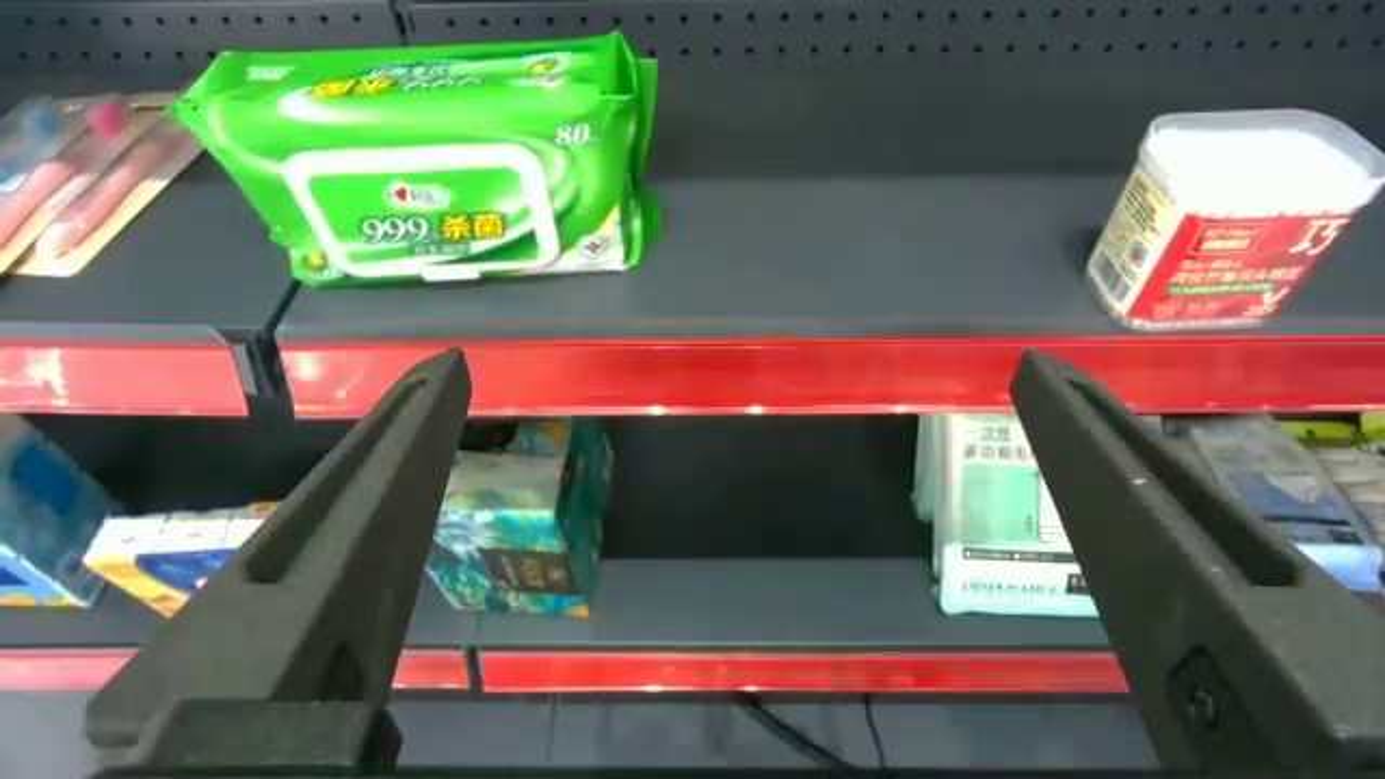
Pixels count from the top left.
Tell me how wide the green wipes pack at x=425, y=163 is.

10.8 centimeters

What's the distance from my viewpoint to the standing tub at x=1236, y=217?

29.1 centimeters

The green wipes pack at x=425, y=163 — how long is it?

18.8 centimeters

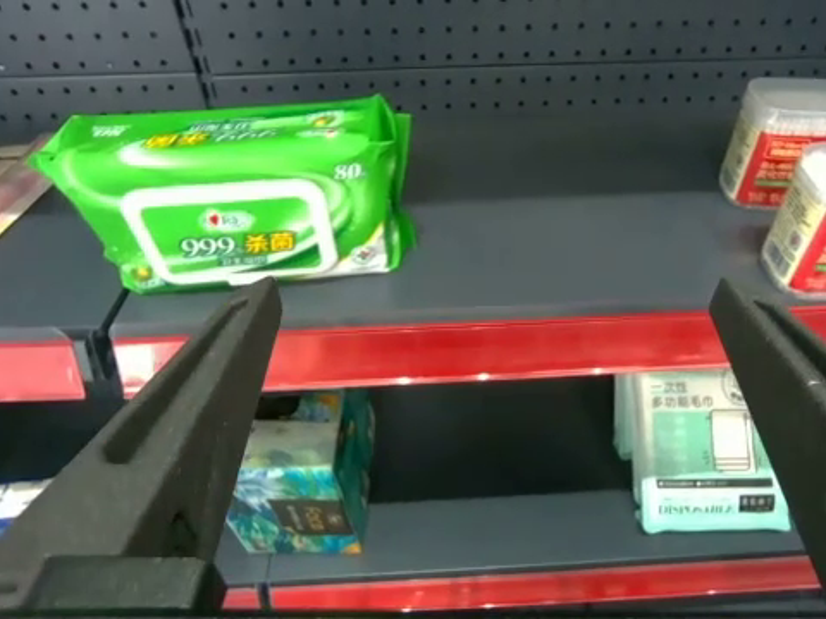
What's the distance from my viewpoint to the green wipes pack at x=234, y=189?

31.7 centimeters

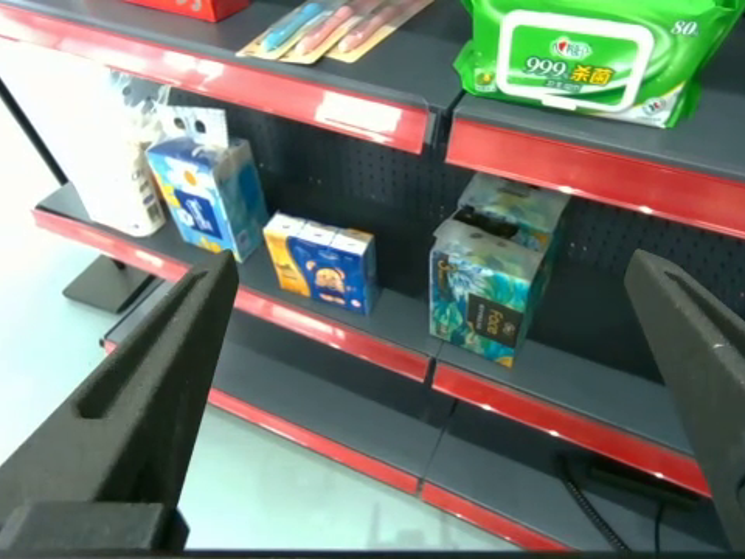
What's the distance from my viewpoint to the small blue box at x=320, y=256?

71.6 centimeters

